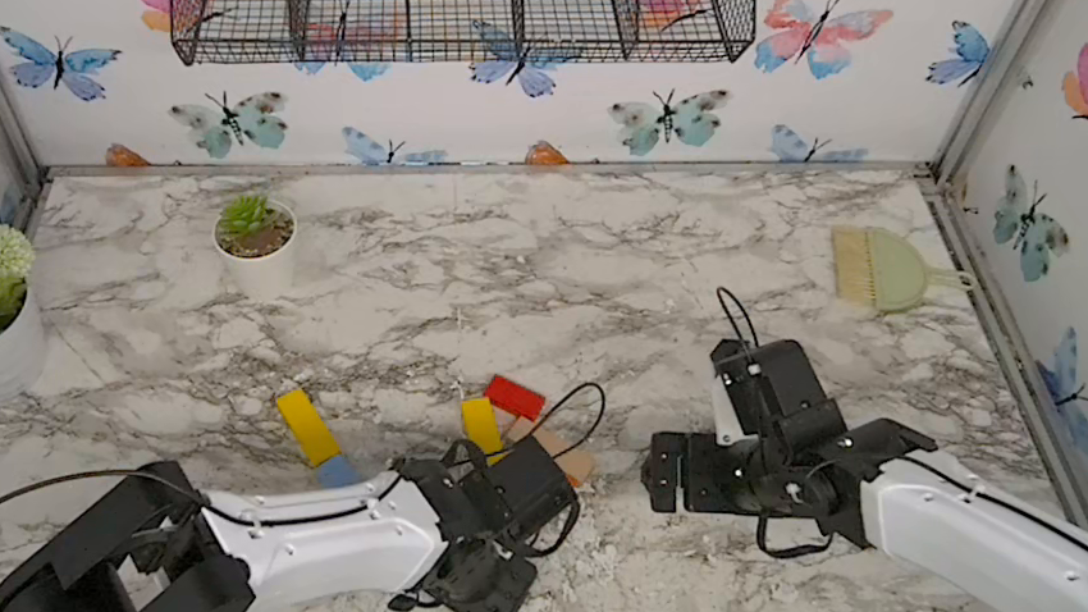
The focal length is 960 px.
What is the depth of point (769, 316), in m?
1.097
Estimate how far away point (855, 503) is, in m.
0.620
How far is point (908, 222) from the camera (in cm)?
118.2
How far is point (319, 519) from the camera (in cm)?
54.8
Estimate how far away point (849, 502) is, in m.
0.625
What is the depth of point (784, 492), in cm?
66.9
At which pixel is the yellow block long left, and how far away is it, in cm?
(320, 447), 98.3 cm
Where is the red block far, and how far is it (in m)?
(511, 396), 1.032 m
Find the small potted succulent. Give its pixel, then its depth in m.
(255, 233), 1.058 m
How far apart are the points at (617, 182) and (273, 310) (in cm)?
46.3
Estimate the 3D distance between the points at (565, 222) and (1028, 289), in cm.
55.2
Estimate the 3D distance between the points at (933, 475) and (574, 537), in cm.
40.9
